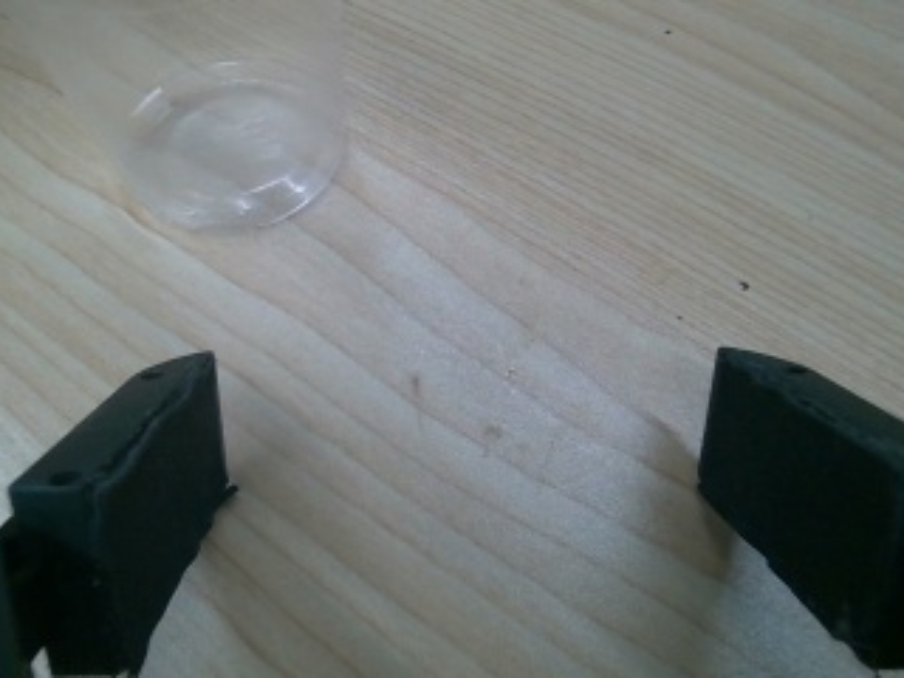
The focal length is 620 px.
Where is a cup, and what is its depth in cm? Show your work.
Location: (199, 80)
Endpoints: (80, 114), (343, 114)
Size in the image = 343 - 80 = 263 px
Actual size ≈ 6.2 cm
Depth = focal length * actual size / size in the image = 620 * 6.2 / 263 = 14.6 cm
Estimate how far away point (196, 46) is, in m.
0.15
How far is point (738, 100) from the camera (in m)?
0.14
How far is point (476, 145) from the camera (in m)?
0.14
